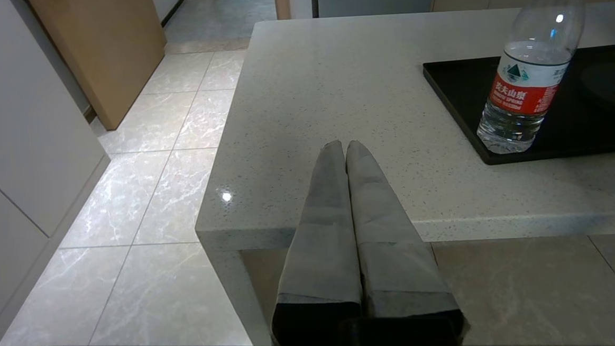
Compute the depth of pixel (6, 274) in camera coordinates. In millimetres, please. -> 1238
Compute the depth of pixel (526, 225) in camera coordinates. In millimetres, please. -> 378
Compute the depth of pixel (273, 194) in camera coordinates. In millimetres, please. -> 425
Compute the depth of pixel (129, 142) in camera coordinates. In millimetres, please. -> 1988
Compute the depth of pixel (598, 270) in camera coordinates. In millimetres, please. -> 1163
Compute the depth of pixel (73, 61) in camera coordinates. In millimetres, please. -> 1757
